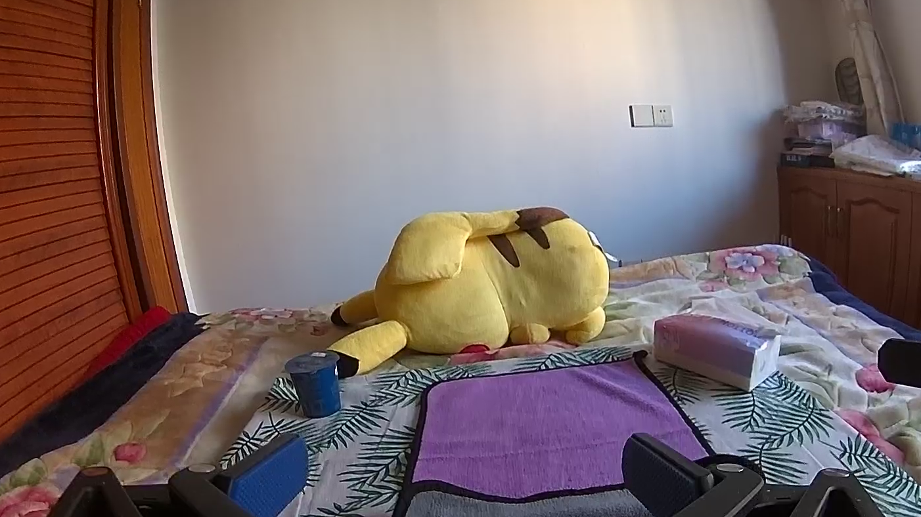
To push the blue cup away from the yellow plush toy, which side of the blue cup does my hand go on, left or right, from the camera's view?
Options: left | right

right

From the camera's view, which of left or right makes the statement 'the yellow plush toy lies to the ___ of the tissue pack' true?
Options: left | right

left

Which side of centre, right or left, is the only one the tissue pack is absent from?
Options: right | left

left

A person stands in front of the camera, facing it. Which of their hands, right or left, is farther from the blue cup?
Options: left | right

left

